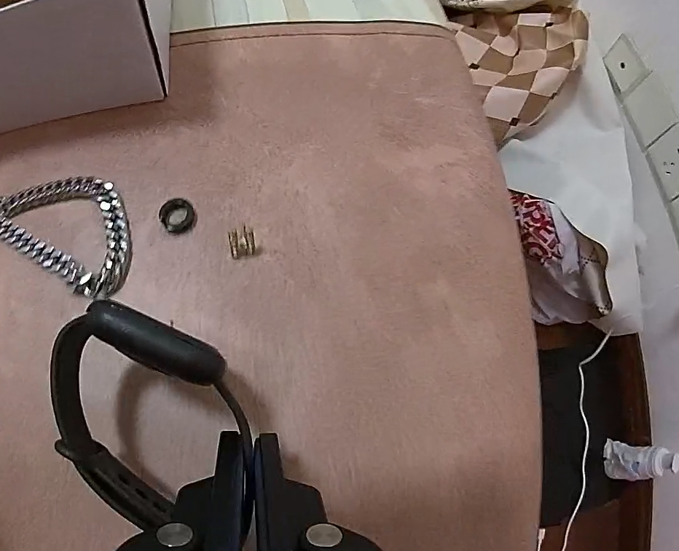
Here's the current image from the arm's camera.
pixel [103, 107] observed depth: 17.2 cm
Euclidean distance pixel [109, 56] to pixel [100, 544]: 18.5 cm
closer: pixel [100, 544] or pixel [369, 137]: pixel [100, 544]
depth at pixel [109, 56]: 14.6 cm
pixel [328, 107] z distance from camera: 19.2 cm
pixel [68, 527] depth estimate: 11.7 cm
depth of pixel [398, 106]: 20.0 cm
